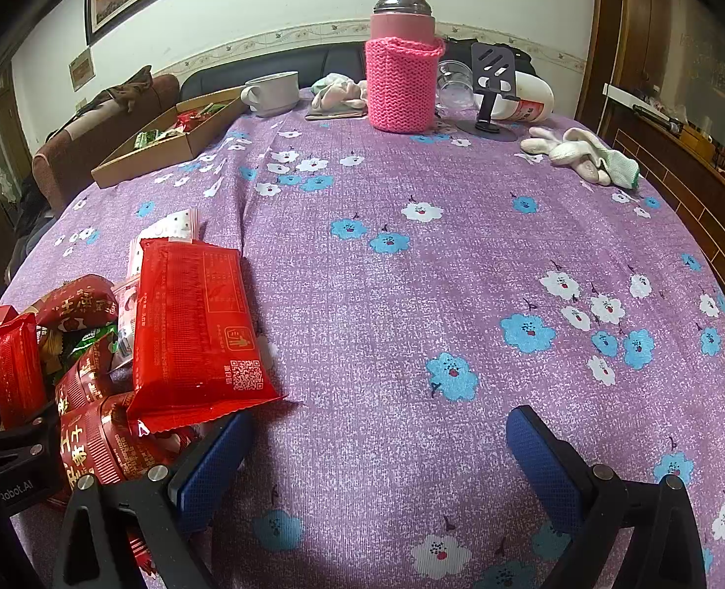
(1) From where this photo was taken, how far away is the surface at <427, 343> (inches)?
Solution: 5.0in
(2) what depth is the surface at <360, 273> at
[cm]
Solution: 15.8cm
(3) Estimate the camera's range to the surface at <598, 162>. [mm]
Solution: 221mm
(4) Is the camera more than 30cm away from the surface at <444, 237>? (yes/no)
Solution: no
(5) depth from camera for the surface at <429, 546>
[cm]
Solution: 7.3cm
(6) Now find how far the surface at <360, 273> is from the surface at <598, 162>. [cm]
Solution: 28.2cm
